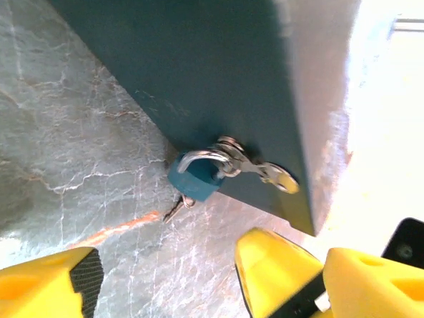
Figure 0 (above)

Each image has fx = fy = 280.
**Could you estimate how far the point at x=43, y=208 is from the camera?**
9.9 centimetres, roughly.

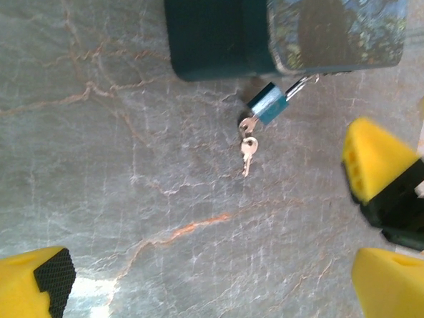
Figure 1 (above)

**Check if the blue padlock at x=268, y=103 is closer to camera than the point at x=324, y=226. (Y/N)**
Y

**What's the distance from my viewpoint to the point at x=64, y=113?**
The camera is 13.1 centimetres from the point at x=64, y=113.

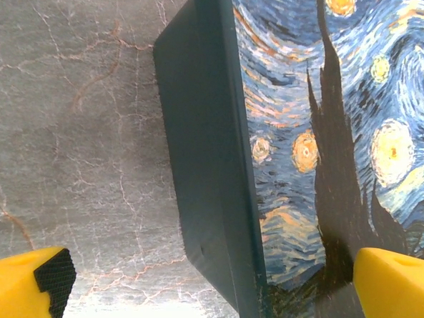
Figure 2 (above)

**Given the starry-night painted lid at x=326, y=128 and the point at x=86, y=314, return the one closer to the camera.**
Closer: the starry-night painted lid at x=326, y=128

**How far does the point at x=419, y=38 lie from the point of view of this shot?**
Close to 9.5 centimetres.

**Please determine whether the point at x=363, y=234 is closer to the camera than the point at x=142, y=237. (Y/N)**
Y

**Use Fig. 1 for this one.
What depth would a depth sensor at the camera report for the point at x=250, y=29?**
About 11.6 centimetres.

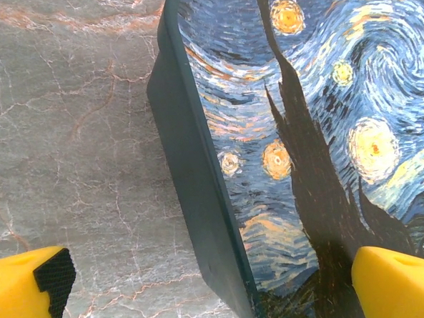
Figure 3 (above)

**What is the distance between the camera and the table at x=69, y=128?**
It's roughly 13.5 centimetres from the lens.

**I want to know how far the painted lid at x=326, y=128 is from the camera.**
Maybe 9.3 centimetres.

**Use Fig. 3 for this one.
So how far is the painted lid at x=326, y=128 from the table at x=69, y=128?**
Around 11.6 centimetres, point to point.

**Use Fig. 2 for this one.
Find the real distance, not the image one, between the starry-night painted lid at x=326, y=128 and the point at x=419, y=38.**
Just about 5.1 centimetres.

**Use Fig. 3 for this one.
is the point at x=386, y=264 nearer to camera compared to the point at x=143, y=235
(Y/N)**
Y

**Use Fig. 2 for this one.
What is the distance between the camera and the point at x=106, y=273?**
Close to 13.1 centimetres.

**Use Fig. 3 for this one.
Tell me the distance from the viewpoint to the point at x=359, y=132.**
That's 9.8 centimetres.

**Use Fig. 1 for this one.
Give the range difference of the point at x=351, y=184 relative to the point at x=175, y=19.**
That's about 8.0 centimetres.

